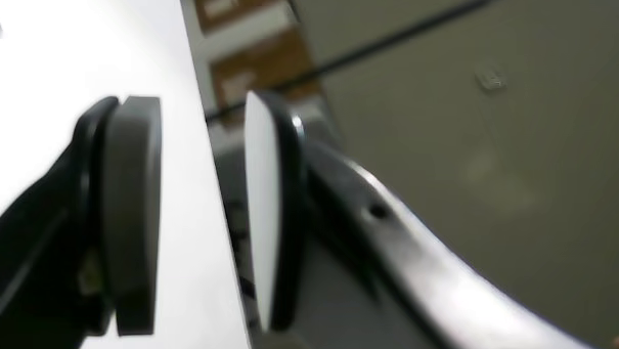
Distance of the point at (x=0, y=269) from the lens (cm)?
6.6 cm from the camera.
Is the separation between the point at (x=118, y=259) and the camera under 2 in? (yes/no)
no
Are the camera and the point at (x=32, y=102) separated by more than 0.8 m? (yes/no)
no
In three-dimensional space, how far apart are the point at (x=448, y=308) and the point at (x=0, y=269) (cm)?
Just about 5.4 cm.
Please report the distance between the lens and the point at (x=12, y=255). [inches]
2.7 in from the camera.
